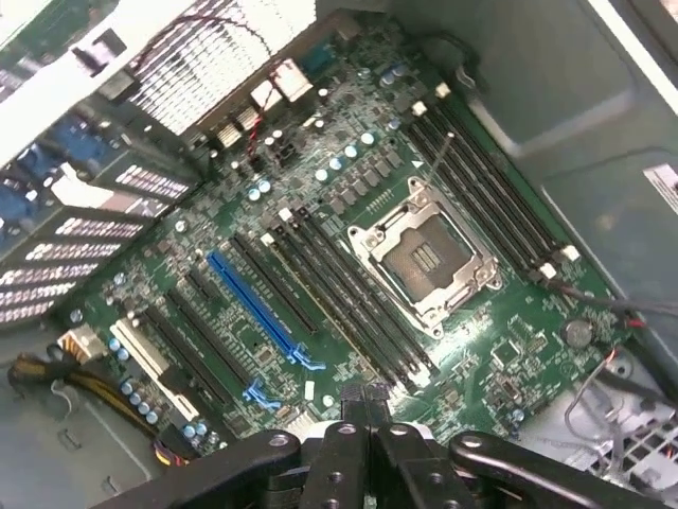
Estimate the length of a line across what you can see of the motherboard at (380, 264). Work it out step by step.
Real span ~ 30.3 cm
Opposite edges: (184, 433), (505, 157)
Span in the image = sqrt((505 - 184)**2 + (433 - 157)**2) = 423 px
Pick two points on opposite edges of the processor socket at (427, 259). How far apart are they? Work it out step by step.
Real span ~ 8.3 cm
Opposite edges: (389, 212), (463, 302)
Span in the image = sqrt((463 - 389)**2 + (302 - 212)**2) = 117 px
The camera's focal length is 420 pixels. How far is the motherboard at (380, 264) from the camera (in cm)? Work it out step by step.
Distance from the camera = focal length * real span / span in the image = 420 * 30.3 / 423 = 30.1 cm
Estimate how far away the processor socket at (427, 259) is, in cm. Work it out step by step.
Distance from the camera = focal length * real span / span in the image = 420 * 8.3 / 117 = 29.8 cm
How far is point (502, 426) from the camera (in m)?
0.306
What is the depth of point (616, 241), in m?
0.264
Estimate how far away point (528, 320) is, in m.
0.305
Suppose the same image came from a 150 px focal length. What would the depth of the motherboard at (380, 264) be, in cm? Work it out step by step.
Distance from the camera = focal length * real span / span in the image = 150 * 30.3 / 423 = 10.7 cm
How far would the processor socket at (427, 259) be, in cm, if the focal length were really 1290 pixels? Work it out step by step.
Distance from the camera = focal length * real span / span in the image = 1290 * 8.3 / 117 = 91.5 cm
